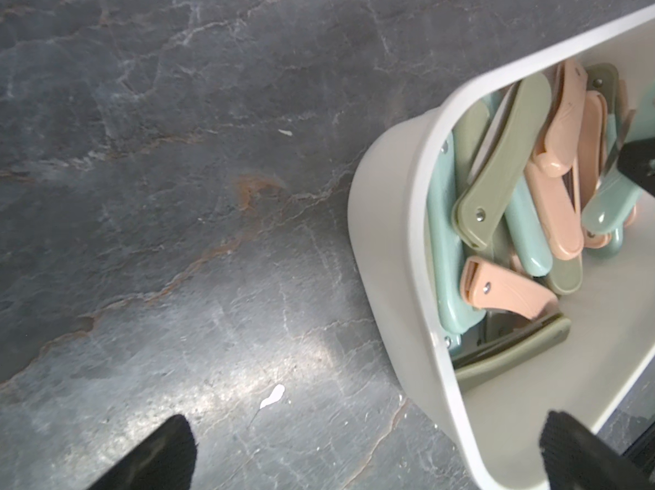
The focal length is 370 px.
- L/R of the white storage box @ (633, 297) w.r.t. gripper: right
